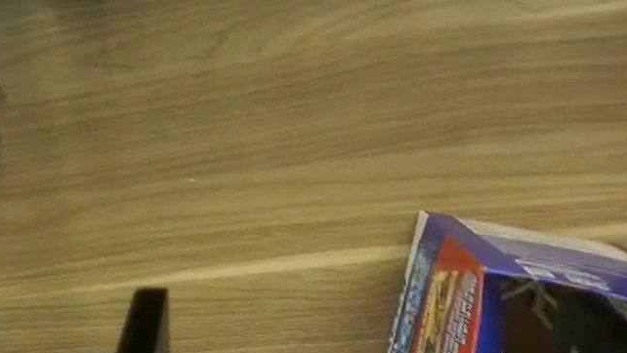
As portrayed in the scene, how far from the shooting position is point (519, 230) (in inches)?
21.88

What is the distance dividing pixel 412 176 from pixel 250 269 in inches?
6.05

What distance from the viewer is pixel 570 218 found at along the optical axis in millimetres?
596

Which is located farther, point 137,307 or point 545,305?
point 545,305

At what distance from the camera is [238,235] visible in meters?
0.596

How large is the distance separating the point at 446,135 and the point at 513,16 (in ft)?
0.333

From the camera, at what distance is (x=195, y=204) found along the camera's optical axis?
593mm

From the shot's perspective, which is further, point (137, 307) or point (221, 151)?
point (221, 151)

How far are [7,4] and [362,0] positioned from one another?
28.8cm

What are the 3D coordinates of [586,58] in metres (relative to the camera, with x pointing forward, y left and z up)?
(0.581, -0.205, 0.089)

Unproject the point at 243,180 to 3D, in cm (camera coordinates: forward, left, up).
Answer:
(59.0, 5.8, -0.3)

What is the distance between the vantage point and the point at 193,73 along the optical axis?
1.901 ft

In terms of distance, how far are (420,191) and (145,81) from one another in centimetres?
24.1

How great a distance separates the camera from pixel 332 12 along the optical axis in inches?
22.62

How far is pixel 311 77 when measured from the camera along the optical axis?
1.905 ft

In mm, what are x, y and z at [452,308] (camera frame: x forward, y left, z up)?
(411, -77, -75)

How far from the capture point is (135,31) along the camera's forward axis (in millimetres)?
574

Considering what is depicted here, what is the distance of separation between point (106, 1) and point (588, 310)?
0.503 metres

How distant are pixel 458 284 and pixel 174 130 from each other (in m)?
0.280

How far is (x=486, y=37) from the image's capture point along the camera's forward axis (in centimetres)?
57.8

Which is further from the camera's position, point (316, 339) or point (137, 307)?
point (316, 339)
